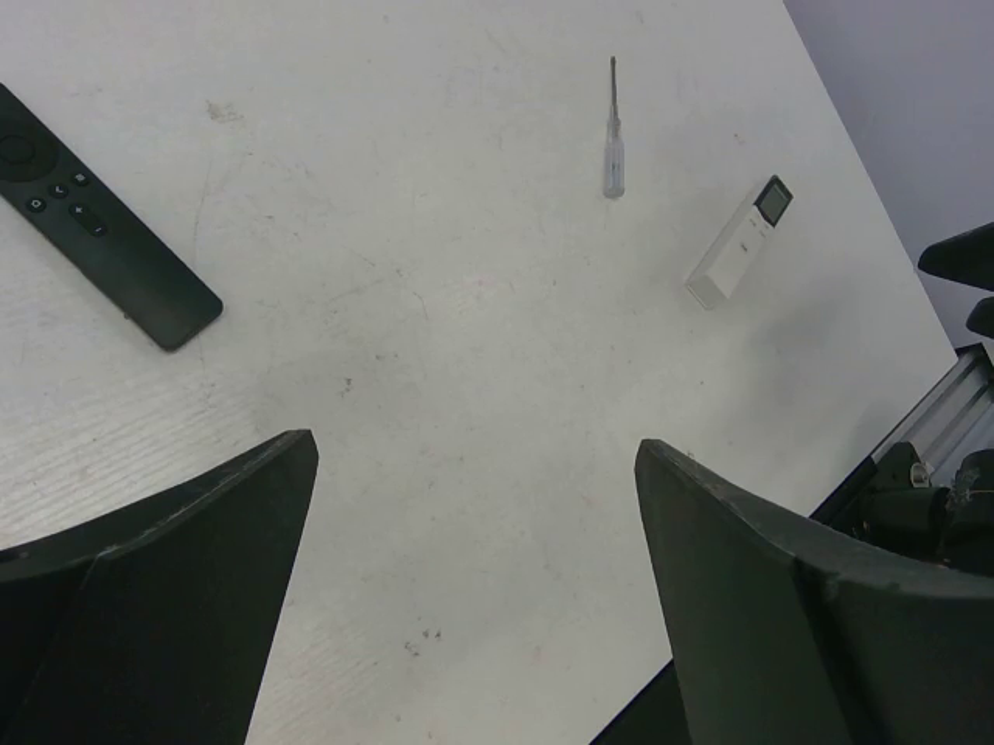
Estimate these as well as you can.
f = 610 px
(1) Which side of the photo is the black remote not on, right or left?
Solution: right
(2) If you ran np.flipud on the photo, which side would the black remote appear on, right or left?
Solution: left
